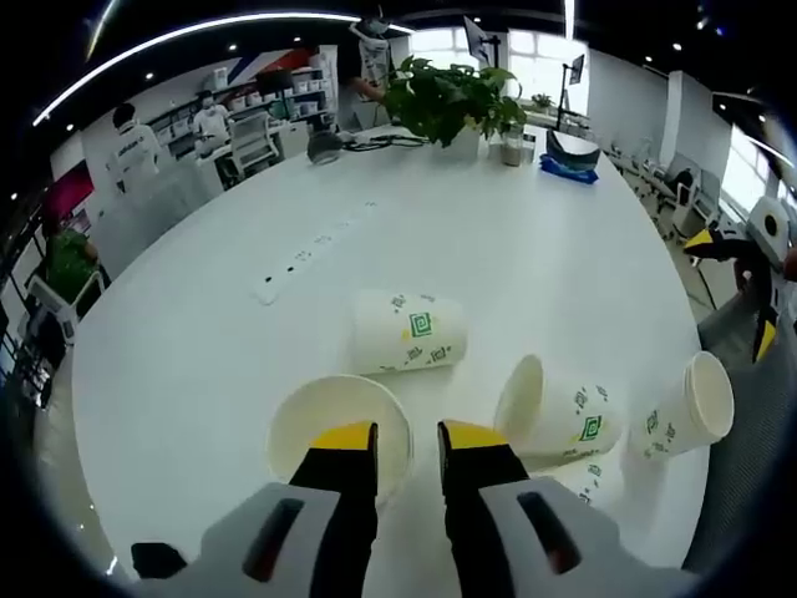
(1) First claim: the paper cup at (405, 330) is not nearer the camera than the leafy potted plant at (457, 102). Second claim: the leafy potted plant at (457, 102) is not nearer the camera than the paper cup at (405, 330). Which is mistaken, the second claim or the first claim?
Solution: The first claim
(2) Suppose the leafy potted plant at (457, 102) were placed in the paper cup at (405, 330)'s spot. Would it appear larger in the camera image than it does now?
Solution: Yes
